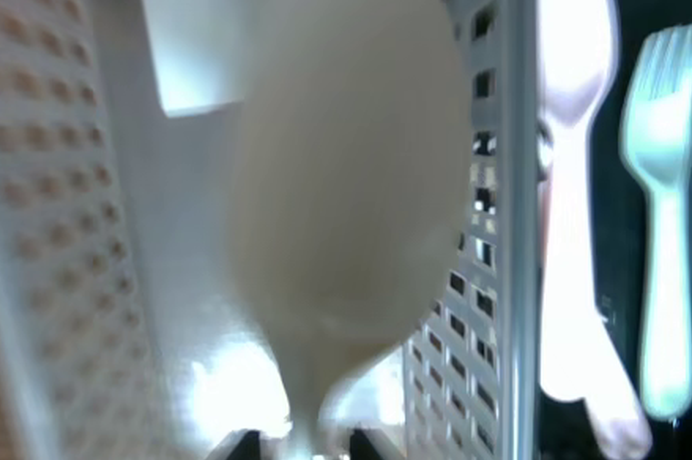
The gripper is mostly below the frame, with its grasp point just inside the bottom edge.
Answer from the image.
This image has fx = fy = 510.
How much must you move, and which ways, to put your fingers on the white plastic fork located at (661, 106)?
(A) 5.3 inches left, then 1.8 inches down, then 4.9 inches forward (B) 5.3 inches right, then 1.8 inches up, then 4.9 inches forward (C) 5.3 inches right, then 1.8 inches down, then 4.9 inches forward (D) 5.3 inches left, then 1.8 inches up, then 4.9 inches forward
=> B
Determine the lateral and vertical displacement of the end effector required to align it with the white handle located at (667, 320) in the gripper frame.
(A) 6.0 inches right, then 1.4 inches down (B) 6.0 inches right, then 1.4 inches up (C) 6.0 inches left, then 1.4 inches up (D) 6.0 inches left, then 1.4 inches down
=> A
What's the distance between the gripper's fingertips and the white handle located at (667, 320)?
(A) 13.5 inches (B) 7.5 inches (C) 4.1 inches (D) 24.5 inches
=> B
